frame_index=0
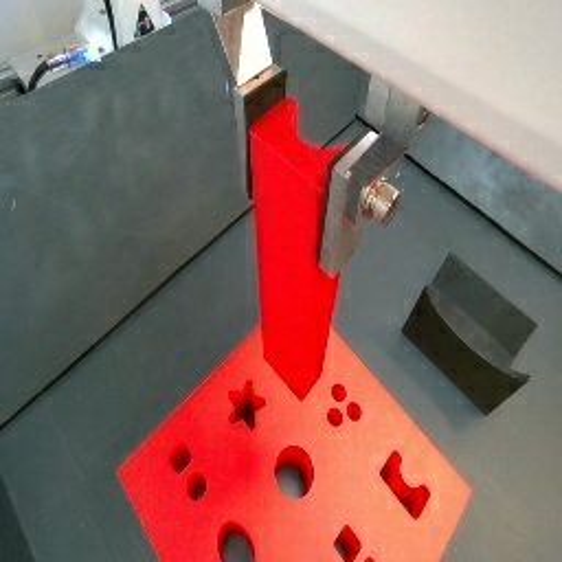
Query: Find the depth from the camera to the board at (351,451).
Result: 31.6 cm
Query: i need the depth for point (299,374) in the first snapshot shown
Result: 21.4 cm
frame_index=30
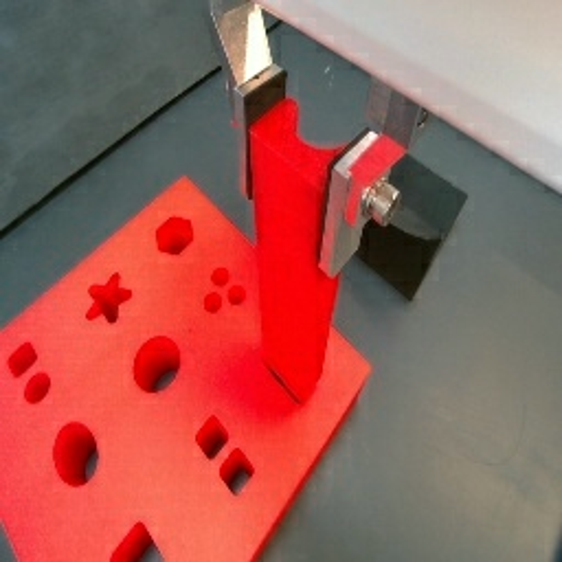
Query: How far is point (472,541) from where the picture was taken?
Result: 25.3 cm
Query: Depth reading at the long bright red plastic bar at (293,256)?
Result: 14.4 cm
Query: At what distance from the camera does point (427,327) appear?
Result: 32.9 cm
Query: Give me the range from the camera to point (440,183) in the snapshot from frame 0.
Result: 56.8 cm
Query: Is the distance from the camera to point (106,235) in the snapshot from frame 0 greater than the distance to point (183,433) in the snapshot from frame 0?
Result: Yes
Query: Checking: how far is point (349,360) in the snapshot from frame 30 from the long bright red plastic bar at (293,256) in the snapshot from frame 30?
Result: 13.8 cm
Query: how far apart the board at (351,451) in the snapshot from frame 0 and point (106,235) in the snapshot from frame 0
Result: 31.8 cm
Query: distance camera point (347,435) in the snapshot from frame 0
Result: 32.3 cm
